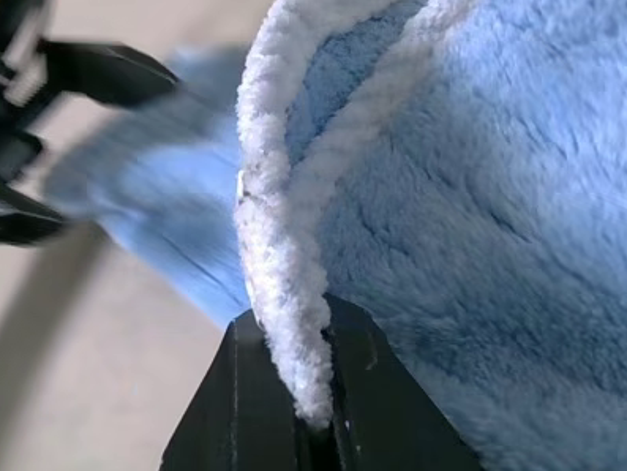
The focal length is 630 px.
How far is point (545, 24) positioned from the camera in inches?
4.07

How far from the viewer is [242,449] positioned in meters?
0.06

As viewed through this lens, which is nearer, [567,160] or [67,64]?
[567,160]

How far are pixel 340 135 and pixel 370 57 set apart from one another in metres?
0.02

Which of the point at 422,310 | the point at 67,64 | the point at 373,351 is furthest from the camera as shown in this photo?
the point at 67,64

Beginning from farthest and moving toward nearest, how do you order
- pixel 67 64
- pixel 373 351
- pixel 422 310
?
pixel 67 64
pixel 422 310
pixel 373 351

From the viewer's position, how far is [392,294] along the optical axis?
9.9cm

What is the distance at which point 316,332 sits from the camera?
0.07 m

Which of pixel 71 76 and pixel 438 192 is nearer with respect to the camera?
pixel 438 192

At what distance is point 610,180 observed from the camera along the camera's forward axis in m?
0.10

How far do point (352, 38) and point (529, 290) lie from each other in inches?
1.98

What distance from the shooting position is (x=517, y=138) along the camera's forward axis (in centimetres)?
10.3

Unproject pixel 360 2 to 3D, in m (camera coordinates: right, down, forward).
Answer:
(0.008, -0.039, 0.108)

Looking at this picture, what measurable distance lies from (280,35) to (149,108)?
0.545ft

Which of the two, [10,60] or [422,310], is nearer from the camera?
[422,310]

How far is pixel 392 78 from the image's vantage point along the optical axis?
110mm

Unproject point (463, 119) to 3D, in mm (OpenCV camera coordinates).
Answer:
(24, -19, 107)

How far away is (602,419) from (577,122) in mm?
44

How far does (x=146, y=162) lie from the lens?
241mm

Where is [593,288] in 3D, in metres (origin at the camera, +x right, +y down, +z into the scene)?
(0.039, 0.008, 0.093)

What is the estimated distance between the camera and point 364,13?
0.11 metres

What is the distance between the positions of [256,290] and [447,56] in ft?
0.19
